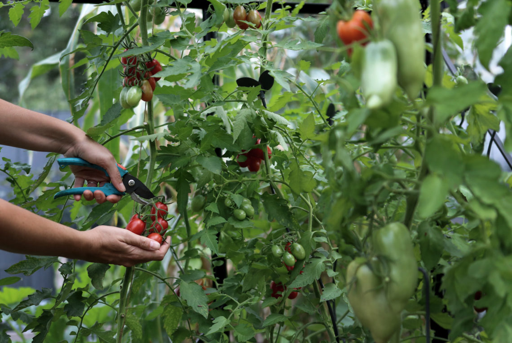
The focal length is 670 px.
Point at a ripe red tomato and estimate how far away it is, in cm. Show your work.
Location: (355, 28)
Opposite edges: (339, 37), (370, 17)
Span in pixels = sqrt((370 - 339)^2 + (37 - 17)^2) = 37 px
Actual span ≈ 4.8 cm
Depth = focal length * actual span / span in pixels = 670 * 4.8 / 37 = 86.9 cm
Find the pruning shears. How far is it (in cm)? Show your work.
Location: (107, 187)
Opposite edges: (60, 167), (154, 195)
Span in pixels = sqrt((154 - 60)^2 + (195 - 167)^2) = 98 px
Actual span ≈ 19.4 cm
Depth = focal length * actual span / span in pixels = 670 * 19.4 / 98 = 132.6 cm
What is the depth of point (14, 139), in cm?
135.0
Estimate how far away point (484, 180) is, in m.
0.824
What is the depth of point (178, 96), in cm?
131.3
